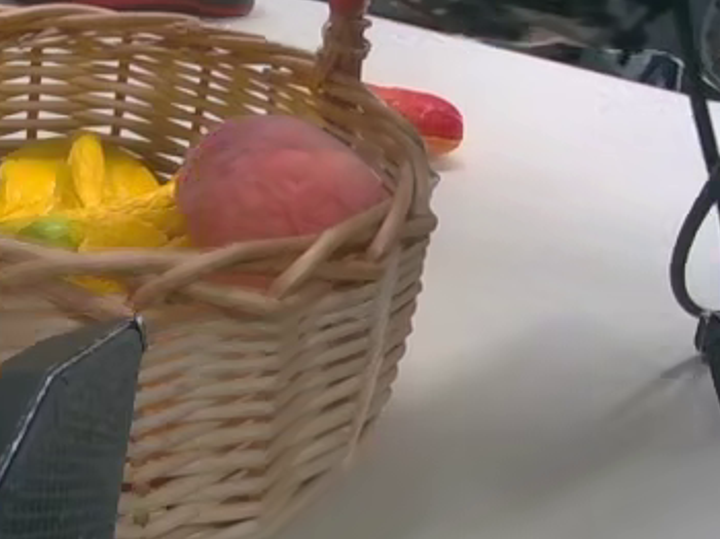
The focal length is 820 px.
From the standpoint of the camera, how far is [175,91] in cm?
32.9

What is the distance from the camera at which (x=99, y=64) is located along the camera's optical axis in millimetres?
317

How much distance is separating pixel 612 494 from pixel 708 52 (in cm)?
15.6

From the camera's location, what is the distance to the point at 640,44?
0.26 m

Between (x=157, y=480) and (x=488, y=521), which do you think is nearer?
(x=157, y=480)

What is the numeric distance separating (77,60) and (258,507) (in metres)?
0.19

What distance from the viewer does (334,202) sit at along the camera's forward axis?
9.07 inches

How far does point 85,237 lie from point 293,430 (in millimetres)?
84

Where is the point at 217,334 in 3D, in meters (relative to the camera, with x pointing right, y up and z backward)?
(-0.031, -0.014, -0.176)

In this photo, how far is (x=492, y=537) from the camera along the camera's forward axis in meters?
0.26

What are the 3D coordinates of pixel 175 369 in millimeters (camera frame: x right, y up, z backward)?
(-40, -22, -175)

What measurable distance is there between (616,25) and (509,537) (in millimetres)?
162

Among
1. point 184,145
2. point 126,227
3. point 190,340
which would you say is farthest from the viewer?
point 184,145

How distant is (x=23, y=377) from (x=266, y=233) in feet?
0.49

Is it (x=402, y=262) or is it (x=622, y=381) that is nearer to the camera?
(x=402, y=262)

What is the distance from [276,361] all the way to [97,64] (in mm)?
183

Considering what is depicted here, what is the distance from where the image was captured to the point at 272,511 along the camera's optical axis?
217 mm

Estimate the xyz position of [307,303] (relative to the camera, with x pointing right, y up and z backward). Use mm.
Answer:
(-12, -8, -187)

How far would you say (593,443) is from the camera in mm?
308

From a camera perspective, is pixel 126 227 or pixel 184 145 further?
pixel 184 145

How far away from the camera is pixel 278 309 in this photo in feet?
0.58

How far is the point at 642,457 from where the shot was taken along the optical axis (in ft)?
1.00

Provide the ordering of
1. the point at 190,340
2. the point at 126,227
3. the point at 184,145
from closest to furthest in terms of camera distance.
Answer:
the point at 190,340
the point at 126,227
the point at 184,145
